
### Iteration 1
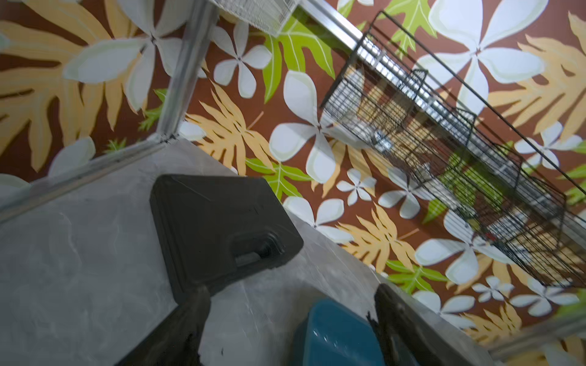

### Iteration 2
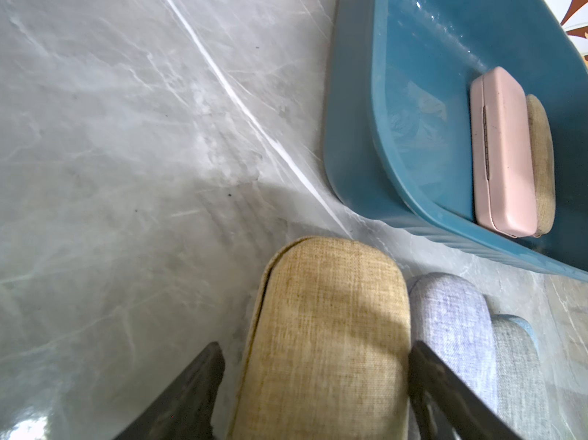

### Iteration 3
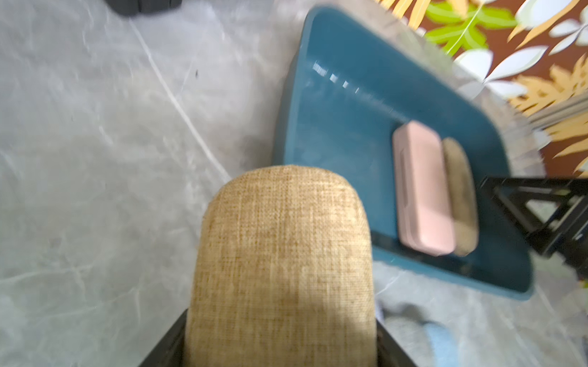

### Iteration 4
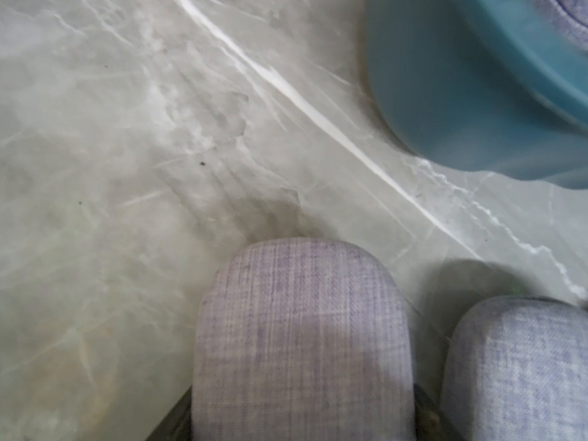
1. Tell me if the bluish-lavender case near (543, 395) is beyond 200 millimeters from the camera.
No
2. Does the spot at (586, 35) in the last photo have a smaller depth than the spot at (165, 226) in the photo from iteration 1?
Yes
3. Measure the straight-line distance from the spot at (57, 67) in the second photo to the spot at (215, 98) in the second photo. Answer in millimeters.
Approx. 66 millimeters
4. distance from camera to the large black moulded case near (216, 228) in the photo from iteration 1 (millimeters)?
Approx. 315 millimeters
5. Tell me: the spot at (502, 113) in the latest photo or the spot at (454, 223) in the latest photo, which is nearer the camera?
The spot at (502, 113) in the latest photo
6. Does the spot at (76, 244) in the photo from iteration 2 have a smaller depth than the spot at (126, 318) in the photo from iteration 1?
Yes
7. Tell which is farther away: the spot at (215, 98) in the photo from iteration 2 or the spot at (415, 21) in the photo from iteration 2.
The spot at (415, 21) in the photo from iteration 2
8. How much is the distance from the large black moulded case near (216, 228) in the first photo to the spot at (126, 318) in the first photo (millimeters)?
Approx. 136 millimeters
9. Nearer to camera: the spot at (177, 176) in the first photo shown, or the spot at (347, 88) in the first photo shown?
The spot at (177, 176) in the first photo shown
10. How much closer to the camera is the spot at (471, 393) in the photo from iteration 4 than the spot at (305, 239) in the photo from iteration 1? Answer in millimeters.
443 millimeters
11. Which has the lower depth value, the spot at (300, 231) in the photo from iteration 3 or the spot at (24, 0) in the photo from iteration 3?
The spot at (300, 231) in the photo from iteration 3
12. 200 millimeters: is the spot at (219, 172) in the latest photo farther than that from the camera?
No
